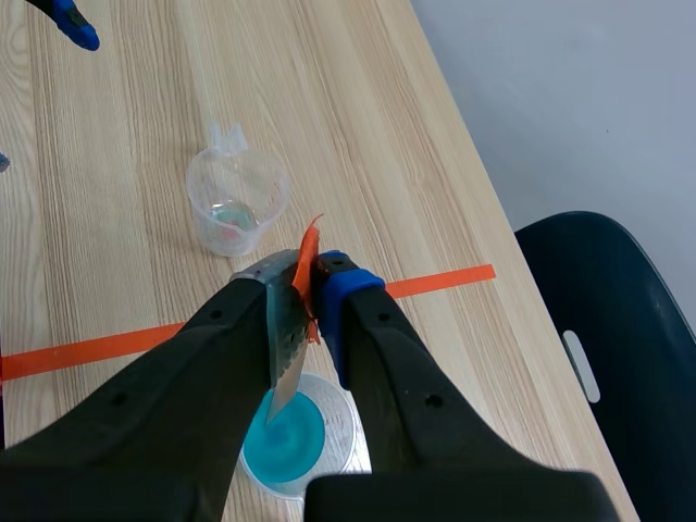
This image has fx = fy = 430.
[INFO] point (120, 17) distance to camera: 525 mm.
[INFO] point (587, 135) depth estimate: 950 mm.
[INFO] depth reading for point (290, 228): 495 mm.
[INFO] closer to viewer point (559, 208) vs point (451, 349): Point (451, 349).
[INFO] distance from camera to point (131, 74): 500 mm.
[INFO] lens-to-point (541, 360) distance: 543 mm.
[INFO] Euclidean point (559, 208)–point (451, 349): 818 mm.
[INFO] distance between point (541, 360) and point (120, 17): 686 mm.
